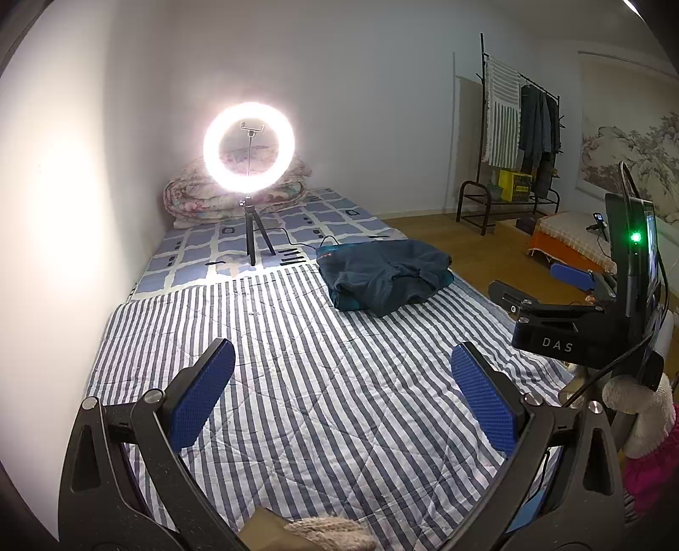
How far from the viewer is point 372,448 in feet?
1.102

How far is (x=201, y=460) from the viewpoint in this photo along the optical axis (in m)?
0.284

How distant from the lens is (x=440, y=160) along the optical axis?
6.832ft

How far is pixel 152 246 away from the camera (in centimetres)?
98.4

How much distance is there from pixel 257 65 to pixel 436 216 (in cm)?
196.2

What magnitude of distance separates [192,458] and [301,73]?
1.927 m

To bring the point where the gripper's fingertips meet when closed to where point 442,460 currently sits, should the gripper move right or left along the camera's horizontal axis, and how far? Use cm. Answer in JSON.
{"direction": "right", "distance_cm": 16.1}

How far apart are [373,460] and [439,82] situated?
8.094ft

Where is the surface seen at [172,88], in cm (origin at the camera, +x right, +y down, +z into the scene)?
(-104.4, -112.9, 106.2)

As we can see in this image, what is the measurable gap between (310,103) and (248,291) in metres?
1.423

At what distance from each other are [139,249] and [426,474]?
1179 millimetres

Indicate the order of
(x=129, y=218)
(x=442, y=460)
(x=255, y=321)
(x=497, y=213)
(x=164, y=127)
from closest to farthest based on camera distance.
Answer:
1. (x=442, y=460)
2. (x=255, y=321)
3. (x=129, y=218)
4. (x=164, y=127)
5. (x=497, y=213)

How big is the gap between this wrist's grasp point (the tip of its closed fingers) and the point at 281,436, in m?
0.330

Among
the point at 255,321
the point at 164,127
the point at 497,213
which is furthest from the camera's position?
the point at 497,213

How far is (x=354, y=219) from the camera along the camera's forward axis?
1211mm

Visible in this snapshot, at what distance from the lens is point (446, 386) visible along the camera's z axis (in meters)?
0.430

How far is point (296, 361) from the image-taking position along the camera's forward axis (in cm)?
49.0

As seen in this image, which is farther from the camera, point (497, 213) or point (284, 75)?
point (497, 213)

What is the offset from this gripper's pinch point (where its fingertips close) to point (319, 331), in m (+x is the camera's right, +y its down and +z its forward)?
(-0.047, 0.102, 0.439)

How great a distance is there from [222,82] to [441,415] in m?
1.881

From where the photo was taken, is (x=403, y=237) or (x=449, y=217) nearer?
(x=403, y=237)

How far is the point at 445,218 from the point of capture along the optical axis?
225.2cm

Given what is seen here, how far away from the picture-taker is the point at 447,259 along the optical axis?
658mm

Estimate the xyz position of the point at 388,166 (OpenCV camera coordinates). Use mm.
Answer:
(385, -825, 1944)

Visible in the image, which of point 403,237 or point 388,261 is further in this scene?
point 403,237

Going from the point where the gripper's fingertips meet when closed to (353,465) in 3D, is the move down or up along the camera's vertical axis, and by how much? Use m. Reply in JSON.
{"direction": "down", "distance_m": 0.258}

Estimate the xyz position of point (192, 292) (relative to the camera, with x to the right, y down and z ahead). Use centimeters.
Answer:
(-44.1, 6.8, 68.2)
